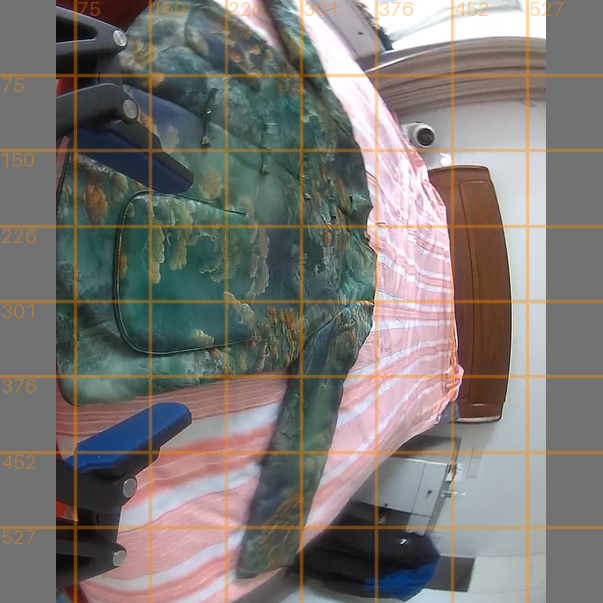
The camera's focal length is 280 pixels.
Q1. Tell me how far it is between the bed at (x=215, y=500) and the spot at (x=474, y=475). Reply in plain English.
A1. Best guess: 104.1 inches.

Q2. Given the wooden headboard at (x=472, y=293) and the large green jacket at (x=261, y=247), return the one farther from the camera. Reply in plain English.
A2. The wooden headboard sits farther back.

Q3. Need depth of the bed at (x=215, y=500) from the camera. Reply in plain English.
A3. Estimated at 11.1 inches.

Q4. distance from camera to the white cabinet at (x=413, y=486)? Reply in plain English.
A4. It's 63.1 inches away.

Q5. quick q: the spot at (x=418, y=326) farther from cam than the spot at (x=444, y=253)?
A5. No

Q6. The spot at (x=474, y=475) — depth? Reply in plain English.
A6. I'd say 72.8 inches.

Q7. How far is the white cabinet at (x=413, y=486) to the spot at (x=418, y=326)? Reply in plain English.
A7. About 47.1 inches.

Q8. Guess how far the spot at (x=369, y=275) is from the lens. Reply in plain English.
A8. Close to 25.2 inches.

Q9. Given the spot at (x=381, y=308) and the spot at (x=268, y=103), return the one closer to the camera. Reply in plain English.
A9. The closer one is the spot at (x=268, y=103).

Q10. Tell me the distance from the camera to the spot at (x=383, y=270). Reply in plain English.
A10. Maybe 34.7 inches.

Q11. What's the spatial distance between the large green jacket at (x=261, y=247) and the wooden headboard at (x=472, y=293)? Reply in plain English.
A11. ~79.6 inches

